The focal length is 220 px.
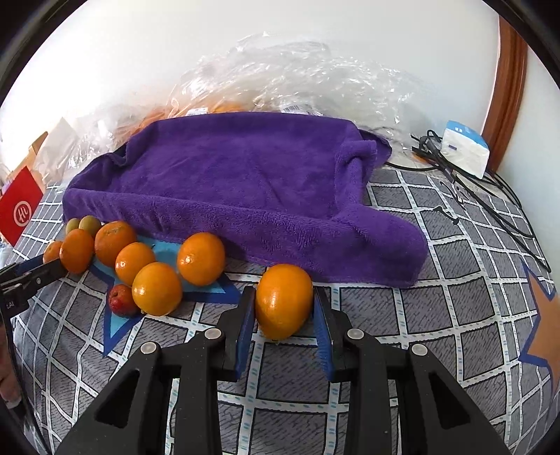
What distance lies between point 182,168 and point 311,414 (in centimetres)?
26.4

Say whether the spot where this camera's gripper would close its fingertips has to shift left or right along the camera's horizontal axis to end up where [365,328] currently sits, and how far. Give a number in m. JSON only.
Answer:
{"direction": "right", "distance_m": 0.047}

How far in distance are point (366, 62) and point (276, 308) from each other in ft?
1.218

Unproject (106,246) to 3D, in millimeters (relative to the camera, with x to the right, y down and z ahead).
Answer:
(-139, 7, 127)

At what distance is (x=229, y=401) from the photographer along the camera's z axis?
0.285 ft

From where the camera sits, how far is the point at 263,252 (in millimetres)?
141

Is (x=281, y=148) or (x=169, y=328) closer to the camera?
(x=169, y=328)

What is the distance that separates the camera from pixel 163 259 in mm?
148

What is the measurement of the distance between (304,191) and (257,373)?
5.85 inches

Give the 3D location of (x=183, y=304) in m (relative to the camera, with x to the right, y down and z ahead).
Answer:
(-0.067, 0.044, 0.127)

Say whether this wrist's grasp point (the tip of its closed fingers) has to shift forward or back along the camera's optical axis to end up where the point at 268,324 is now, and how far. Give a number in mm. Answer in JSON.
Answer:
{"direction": "back", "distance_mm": 30}

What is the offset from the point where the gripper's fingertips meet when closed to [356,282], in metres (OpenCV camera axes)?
(0.047, -0.007, 0.005)

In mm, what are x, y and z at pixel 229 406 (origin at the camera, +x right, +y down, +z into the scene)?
(-29, 88, 85)

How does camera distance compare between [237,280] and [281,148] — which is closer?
[237,280]

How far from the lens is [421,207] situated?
17.8cm

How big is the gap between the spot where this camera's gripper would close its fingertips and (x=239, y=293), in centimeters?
3.0

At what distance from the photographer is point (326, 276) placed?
136 millimetres

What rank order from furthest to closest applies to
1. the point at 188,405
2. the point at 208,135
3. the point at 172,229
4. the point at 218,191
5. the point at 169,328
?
the point at 208,135, the point at 218,191, the point at 172,229, the point at 169,328, the point at 188,405

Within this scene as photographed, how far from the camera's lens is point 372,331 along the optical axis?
0.366 ft

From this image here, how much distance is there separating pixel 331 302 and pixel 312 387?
5.4cm

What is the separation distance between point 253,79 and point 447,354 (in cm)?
45.3

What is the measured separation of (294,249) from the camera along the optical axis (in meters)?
0.132

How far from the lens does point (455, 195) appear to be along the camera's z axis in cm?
20.2

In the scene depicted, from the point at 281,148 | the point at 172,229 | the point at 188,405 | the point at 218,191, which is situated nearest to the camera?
the point at 188,405

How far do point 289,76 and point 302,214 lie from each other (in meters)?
0.298

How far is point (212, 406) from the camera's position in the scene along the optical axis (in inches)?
1.68

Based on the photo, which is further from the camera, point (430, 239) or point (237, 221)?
point (430, 239)
